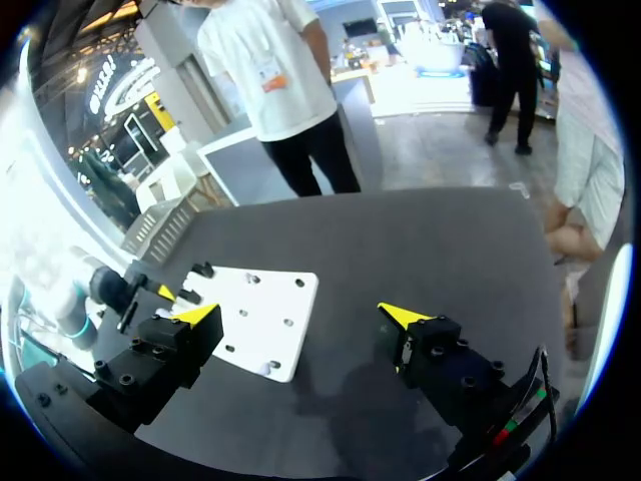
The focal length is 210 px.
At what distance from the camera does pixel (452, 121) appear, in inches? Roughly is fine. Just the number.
67
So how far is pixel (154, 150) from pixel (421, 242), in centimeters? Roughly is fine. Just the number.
561
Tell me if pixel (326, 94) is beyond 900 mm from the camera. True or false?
False.
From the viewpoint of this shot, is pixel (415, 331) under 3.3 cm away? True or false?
False.
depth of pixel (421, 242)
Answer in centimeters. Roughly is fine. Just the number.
27
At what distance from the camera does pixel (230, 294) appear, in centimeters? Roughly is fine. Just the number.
34
